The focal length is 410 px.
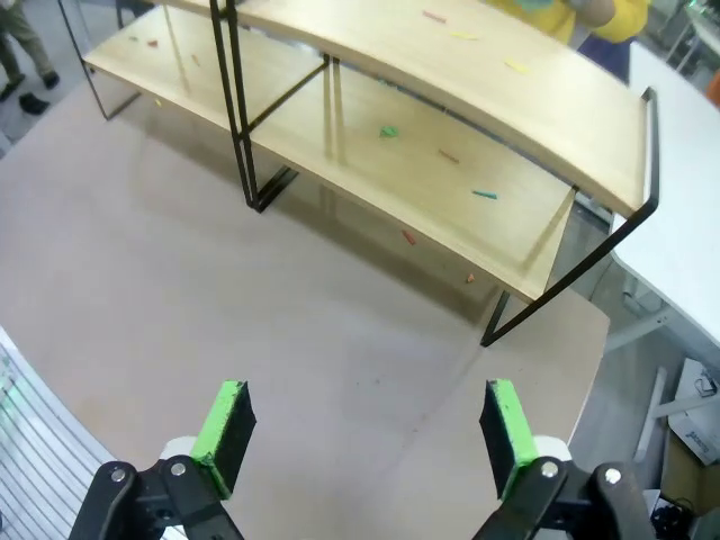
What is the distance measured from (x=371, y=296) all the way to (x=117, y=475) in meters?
0.502

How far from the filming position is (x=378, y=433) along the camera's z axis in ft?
1.629

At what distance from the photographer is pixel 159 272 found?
55.2 centimetres

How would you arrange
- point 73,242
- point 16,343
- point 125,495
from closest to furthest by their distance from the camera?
point 125,495 < point 16,343 < point 73,242

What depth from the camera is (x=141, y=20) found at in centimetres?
57.2

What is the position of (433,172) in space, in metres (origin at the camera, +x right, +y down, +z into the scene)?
(0.090, -0.129, 0.474)

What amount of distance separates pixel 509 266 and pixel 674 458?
1699 mm

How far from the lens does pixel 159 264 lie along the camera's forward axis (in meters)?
0.557

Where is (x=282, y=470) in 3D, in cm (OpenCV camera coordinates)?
(-9.6, 24.1, 46.4)

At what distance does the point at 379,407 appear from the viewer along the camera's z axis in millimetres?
511

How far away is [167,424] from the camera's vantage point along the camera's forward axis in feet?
1.534

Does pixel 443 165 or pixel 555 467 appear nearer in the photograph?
pixel 555 467

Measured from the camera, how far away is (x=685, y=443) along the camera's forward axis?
4.247 feet

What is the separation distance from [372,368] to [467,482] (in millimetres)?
203

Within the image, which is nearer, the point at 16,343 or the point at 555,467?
the point at 555,467

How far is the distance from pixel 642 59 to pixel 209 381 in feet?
5.384

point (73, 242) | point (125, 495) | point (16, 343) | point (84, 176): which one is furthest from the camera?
point (84, 176)

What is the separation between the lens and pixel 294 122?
48.6 centimetres

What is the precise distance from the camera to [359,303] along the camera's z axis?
567 mm

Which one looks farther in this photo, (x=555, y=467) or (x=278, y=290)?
(x=278, y=290)

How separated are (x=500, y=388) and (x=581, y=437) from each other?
1559 mm

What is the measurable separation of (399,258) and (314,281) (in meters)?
0.133

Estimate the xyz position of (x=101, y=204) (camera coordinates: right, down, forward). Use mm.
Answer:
(-441, -128, 588)
